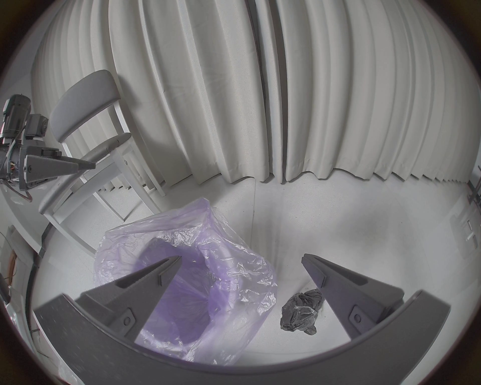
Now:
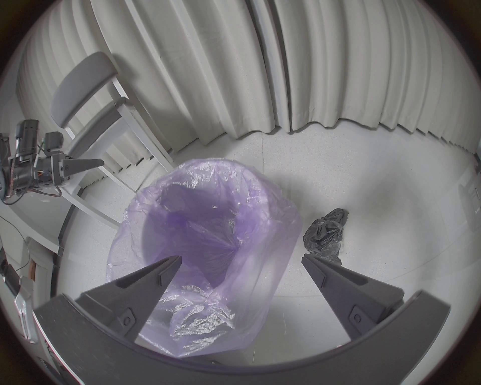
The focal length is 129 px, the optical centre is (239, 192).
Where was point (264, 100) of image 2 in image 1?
[260, 150]
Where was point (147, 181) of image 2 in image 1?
[137, 210]
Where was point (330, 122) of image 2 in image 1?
[324, 174]
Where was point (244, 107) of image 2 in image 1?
[240, 153]
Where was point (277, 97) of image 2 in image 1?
[274, 148]
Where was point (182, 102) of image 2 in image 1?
[179, 141]
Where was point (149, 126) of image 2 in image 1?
[145, 157]
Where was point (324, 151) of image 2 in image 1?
[315, 206]
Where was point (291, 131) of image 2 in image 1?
[284, 182]
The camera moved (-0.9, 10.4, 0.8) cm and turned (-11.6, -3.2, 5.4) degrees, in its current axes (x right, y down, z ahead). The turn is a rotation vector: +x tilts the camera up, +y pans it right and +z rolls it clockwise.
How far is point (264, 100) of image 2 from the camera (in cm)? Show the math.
Same point in image 1: (260, 150)
Lens distortion: too large to triangulate
Depth by eye ≈ 49.8 cm
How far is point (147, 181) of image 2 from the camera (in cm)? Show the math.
Same point in image 1: (137, 210)
Lens distortion: too large to triangulate
Depth by eye ≈ 74.7 cm
